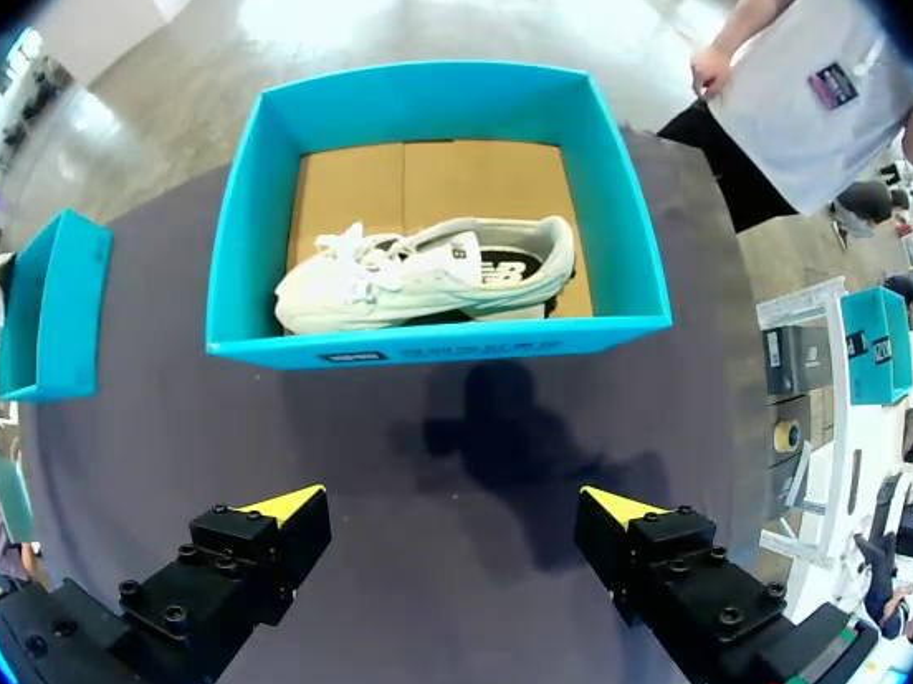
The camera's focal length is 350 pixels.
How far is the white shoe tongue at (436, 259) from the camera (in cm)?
28.8
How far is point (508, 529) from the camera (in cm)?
35.4
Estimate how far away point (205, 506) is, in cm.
34.2
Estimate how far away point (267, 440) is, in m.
0.354
